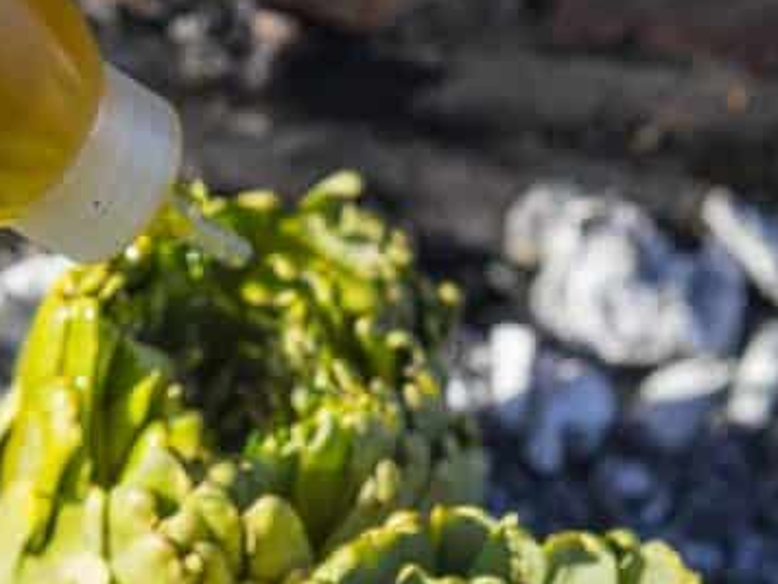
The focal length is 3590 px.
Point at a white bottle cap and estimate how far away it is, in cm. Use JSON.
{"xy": [110, 176], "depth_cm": 57.4}
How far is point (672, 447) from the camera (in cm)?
78.7
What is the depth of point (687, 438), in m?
0.788
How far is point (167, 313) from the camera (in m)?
0.643
